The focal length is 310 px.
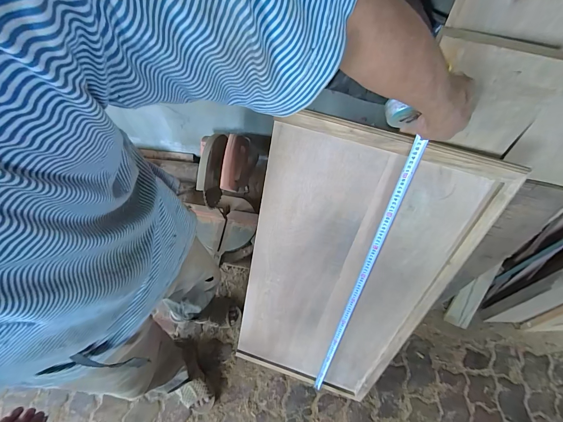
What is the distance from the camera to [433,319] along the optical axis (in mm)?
1248

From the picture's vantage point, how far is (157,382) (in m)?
0.838

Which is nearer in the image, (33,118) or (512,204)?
(33,118)

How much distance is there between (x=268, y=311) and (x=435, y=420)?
2.400 ft

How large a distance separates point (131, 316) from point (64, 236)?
0.312 m

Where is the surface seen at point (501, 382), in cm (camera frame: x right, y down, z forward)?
(83.4, 65.3, 116.9)

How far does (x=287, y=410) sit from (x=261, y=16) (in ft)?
4.052

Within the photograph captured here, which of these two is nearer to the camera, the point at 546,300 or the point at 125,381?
the point at 125,381

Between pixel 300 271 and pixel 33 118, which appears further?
pixel 300 271

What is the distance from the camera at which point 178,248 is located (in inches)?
21.23

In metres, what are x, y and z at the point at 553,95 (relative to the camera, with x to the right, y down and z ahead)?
(0.427, -0.181, 0.484)

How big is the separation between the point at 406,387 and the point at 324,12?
1290mm

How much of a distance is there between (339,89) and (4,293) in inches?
34.78

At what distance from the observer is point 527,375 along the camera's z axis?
46.17 inches

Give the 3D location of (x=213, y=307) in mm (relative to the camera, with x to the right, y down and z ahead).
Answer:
(-270, 381, 1218)

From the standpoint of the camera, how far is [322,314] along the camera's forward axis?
3.035ft

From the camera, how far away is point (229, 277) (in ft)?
4.210

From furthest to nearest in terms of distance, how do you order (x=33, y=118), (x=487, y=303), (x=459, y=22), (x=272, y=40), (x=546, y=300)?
(x=487, y=303), (x=546, y=300), (x=459, y=22), (x=272, y=40), (x=33, y=118)

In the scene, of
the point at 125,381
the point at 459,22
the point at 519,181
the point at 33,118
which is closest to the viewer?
the point at 33,118

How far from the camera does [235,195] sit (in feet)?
4.254

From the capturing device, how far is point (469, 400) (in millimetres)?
1137

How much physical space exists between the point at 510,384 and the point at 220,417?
109.0 centimetres

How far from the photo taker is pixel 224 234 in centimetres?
124.4
